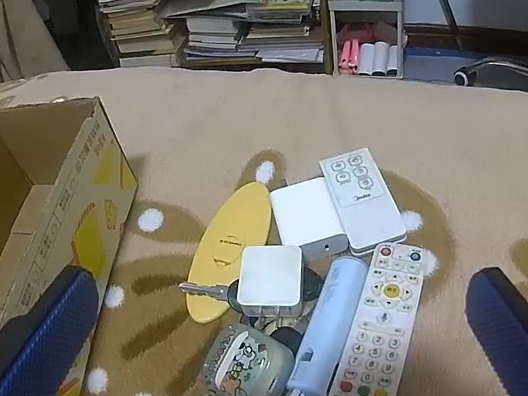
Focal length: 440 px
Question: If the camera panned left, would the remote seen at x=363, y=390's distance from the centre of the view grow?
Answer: Yes.

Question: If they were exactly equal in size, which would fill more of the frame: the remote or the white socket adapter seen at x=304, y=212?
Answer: The remote.

